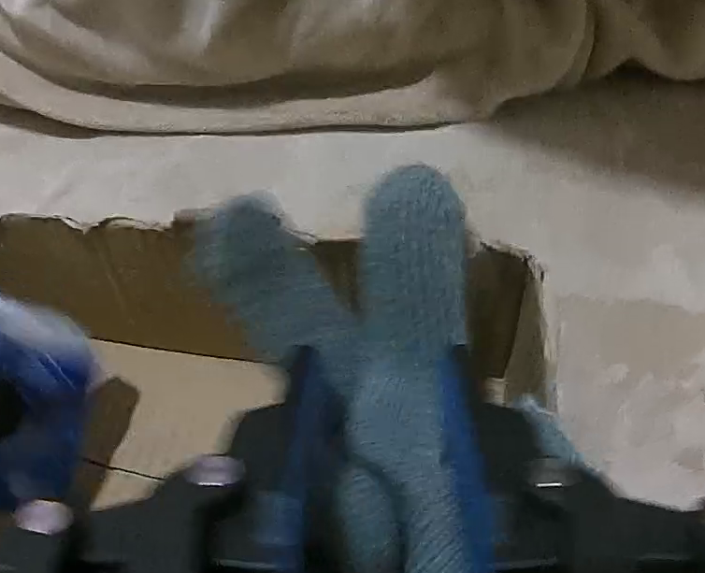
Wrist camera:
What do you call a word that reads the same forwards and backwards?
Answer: A palindrome
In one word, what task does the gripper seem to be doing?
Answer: Packing
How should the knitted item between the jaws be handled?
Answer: Grip it gently so the knit fabric doesn't snag or stretch.
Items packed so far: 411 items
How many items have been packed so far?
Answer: So far, 411 items have been packed.
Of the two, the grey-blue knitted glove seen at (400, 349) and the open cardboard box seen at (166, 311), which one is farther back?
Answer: The open cardboard box
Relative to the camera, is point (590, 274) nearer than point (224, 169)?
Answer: Yes
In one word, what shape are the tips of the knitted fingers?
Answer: Rounded
